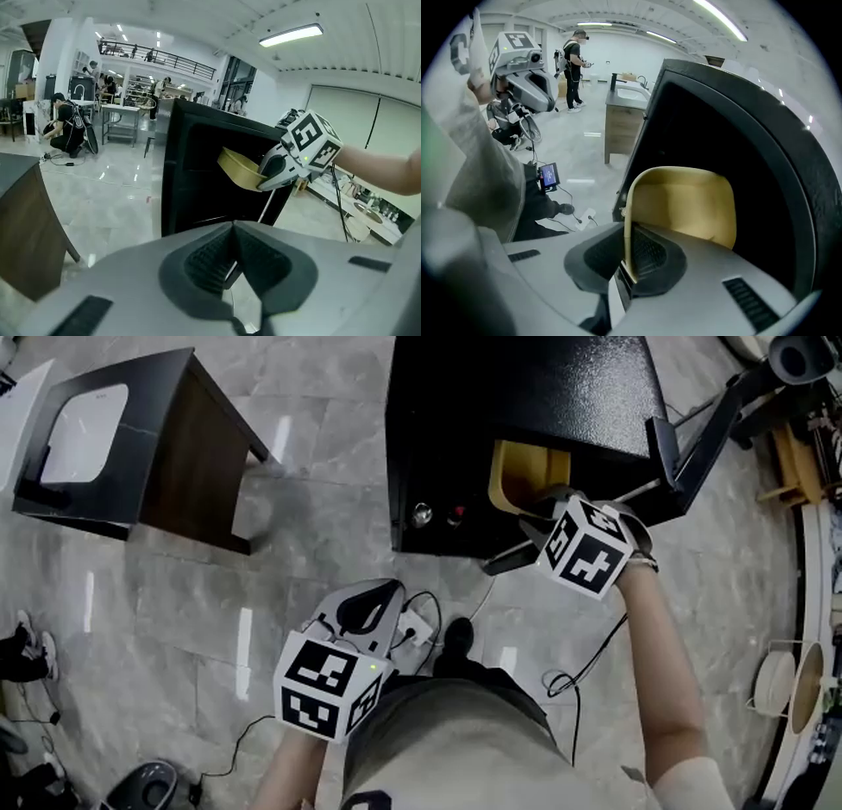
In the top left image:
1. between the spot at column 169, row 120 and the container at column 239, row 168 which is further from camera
The container at column 239, row 168.
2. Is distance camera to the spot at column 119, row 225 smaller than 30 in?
No.
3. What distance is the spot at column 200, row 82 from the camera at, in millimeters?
5506 mm.
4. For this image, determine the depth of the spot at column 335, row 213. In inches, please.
71.4 in.
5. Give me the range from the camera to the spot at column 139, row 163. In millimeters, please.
2212 mm.
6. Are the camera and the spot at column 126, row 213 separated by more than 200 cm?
No.
